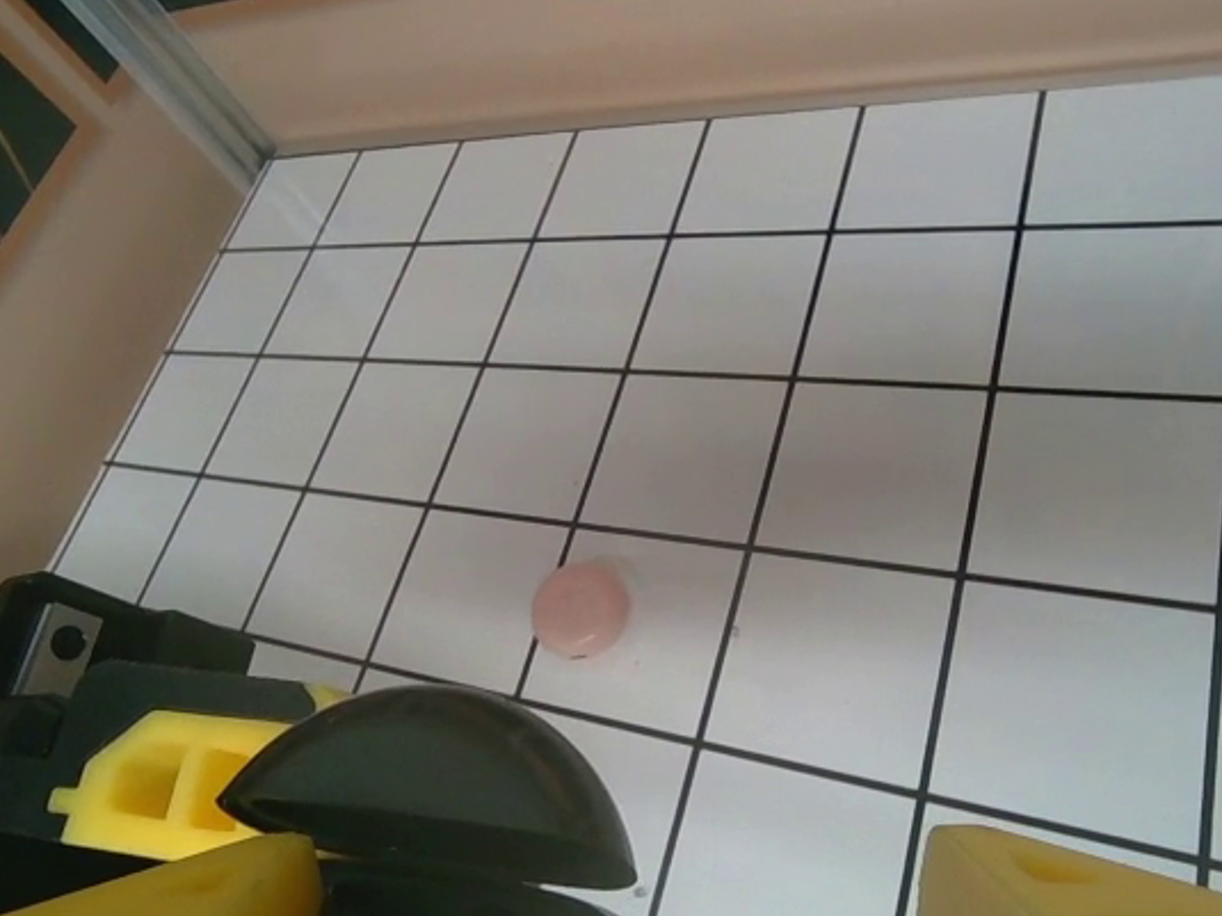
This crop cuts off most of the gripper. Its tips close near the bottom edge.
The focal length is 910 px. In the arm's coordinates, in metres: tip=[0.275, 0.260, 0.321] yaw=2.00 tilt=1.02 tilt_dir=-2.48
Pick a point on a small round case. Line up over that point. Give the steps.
Small round case: pixel (579, 606)
Where the gripper would land: (622, 877)
Gap right in the picture: about -0.127 m
Gap up in the picture: about 0.182 m
Picture right, in the arm's axes = (cos(yaw), sin(yaw)) = (cos(2.00), sin(2.00)) = (-0.416, 0.909)
Picture up, in the arm's axes = (-sin(yaw), cos(yaw)) = (-0.909, -0.416)
Move = gap right * picture right + gap up * picture up = -0.127 * (-0.416, 0.909) + 0.182 * (-0.909, -0.416) = (-0.113, -0.191) m
Target = tip + move = (0.275, 0.260) + (-0.113, -0.191) = (0.162, 0.069) m
Length of the move = sqrt((-0.113)^2 + (-0.191)^2) = 0.222 m
Lined up before moving (within 0.02 m)? 0.222 >= 0.02, so no
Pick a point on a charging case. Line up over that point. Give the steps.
Charging case: pixel (444, 866)
Where the gripper would land: (622, 877)
Gap right in the picture: about -0.019 m
Gap up in the picture: about 0.002 m
Picture right, in the arm's axes = (cos(yaw), sin(yaw)) = (cos(2.00), sin(2.00)) = (-0.416, 0.909)
Picture up, in the arm's axes = (-sin(yaw), cos(yaw)) = (-0.909, -0.416)
Move = gap right * picture right + gap up * picture up = -0.019 * (-0.416, 0.909) + 0.002 * (-0.909, -0.416) = (0.006, -0.018) m
Target = tip + move = (0.275, 0.260) + (0.006, -0.018) = (0.281, 0.242) m
Length of the move = sqrt(0.006^2 + (-0.018)^2) = 0.019 m
Lined up before moving (within 0.02 m)? 0.019 < 0.02, so yes
